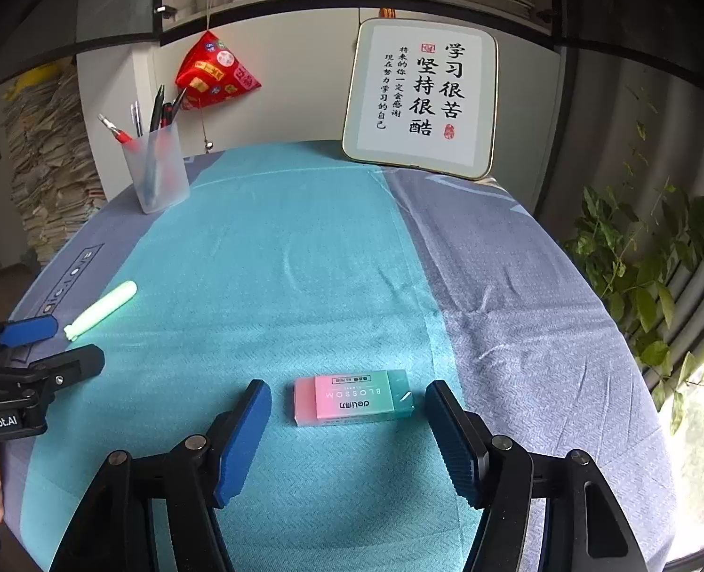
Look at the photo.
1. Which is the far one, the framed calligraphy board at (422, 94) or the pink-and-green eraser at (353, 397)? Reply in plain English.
The framed calligraphy board, it's more distant.
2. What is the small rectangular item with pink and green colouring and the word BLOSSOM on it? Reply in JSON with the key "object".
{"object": "eraser"}
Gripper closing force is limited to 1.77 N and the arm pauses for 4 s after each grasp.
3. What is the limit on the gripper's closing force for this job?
The gripper's closing force is limited to 1.77 N.
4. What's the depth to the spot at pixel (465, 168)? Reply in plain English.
It's 317 millimetres away.
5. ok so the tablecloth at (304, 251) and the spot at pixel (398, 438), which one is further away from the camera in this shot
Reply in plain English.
the tablecloth at (304, 251)
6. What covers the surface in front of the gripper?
A blue and greyish-purple cloth
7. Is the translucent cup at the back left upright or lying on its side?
The translucent cup is standing upright.
